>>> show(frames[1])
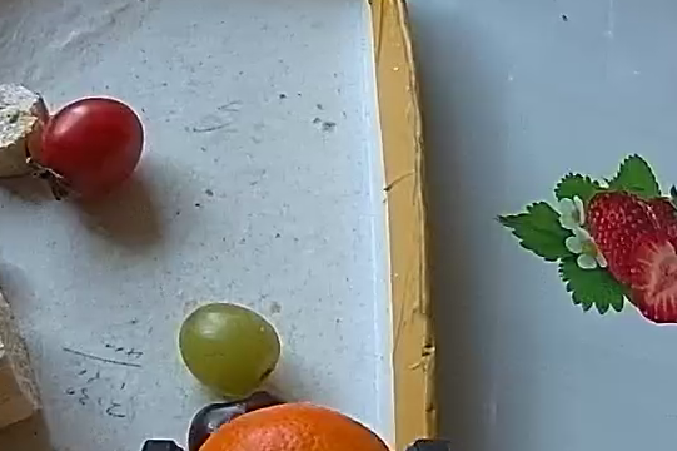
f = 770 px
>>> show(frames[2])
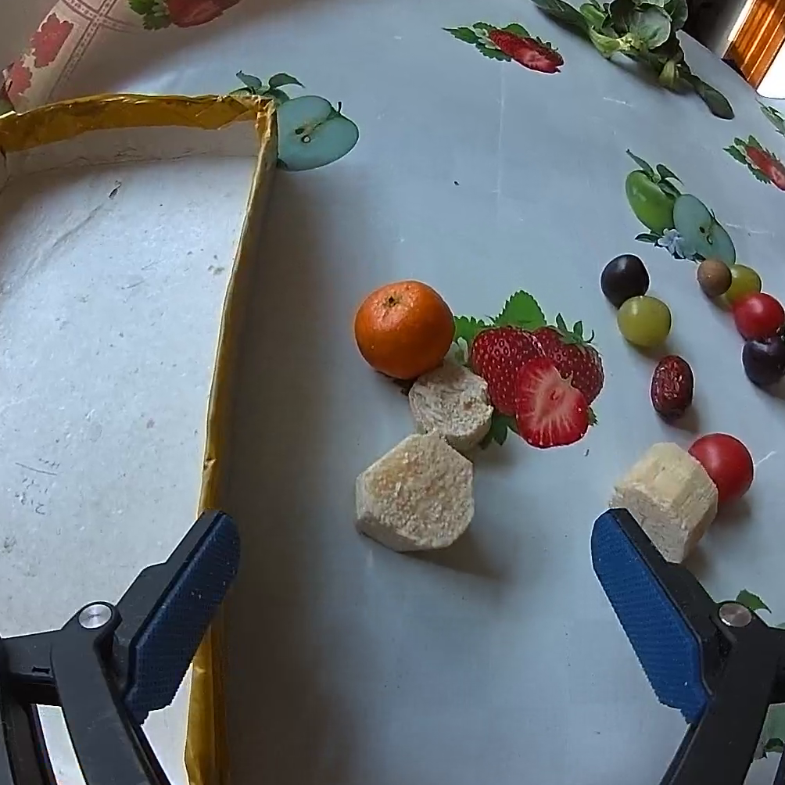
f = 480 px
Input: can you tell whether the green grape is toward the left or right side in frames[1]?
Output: left
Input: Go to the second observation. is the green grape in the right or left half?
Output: right
